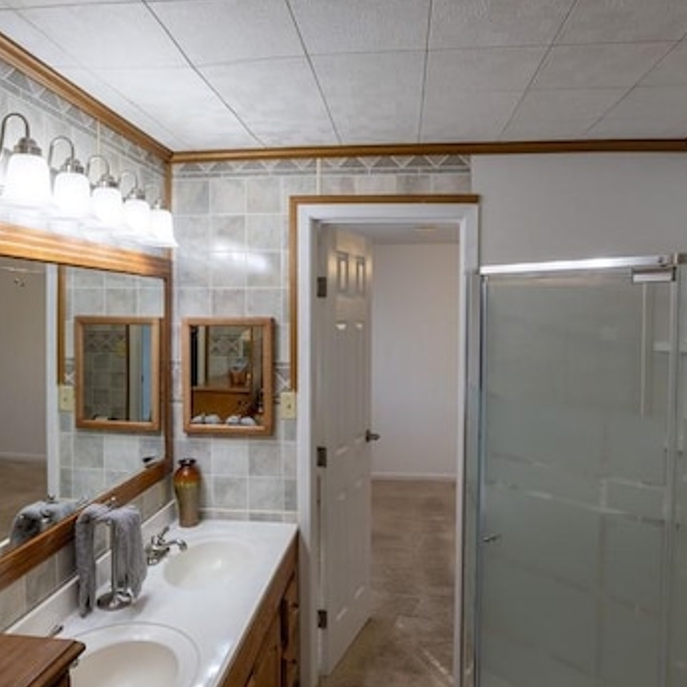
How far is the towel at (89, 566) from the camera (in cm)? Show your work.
Edge pixels: (96, 503), (80, 615)
Real span ≈ 33.2 cm
Span in the image = √((96 − 80)² + (615 − 503)²) = 113 px
Focal length ≈ 570 px
Depth = focal length × real span / span in the image = 570 × 33.2 / 113 = 167.5 cm
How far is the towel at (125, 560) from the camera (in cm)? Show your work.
Edge pixels: (125, 505), (130, 603)
Real span ≈ 29.7 cm
Span in the image = √((130 − 125)² + (603 − 505)²) = 98 px
Depth = focal length × real span / span in the image = 570 × 29.7 / 98 = 172.7 cm
